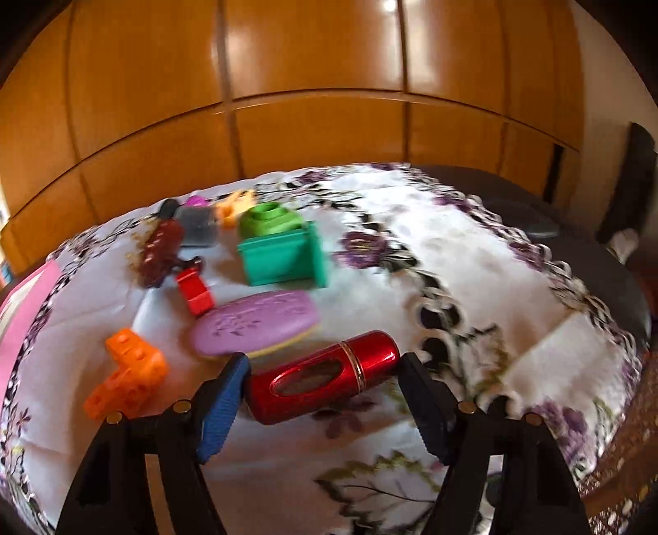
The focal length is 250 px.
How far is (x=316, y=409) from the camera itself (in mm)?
100

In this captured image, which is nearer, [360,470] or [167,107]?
[360,470]

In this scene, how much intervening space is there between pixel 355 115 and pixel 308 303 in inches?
19.46

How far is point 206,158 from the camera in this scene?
1.405ft

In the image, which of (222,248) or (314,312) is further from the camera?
(222,248)

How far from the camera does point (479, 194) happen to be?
34.5cm

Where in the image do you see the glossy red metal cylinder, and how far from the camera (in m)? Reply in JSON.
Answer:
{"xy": [323, 376], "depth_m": 0.102}

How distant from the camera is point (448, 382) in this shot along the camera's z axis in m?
0.11

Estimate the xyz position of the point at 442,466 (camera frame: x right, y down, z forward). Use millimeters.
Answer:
(52, 78, 81)

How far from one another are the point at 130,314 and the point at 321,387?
173mm

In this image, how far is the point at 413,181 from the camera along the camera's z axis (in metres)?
0.37

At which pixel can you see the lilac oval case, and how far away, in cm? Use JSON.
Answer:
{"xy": [255, 323], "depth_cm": 12.4}

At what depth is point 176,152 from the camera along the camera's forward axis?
399 millimetres

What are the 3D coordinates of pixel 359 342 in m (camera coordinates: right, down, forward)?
(0.016, 0.024, 0.110)

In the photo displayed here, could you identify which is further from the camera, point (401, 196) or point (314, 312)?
point (401, 196)

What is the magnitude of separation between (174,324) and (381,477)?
161mm

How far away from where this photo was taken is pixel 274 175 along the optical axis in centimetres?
41.8

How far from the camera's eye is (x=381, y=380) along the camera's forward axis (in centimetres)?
10.6

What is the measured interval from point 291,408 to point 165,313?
13.4 cm
